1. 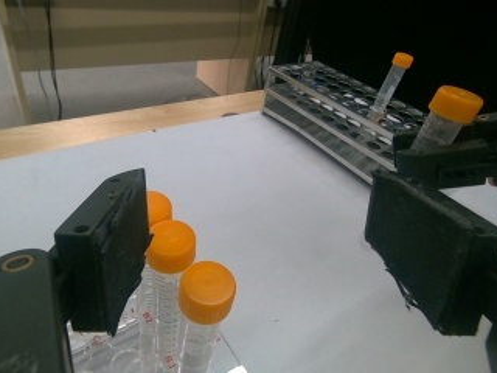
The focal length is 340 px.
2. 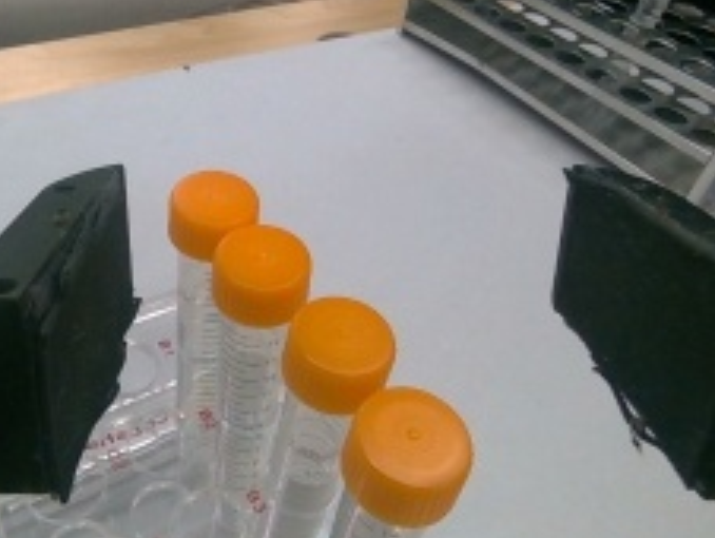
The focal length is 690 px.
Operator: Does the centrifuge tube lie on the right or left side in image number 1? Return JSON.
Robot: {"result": "right"}
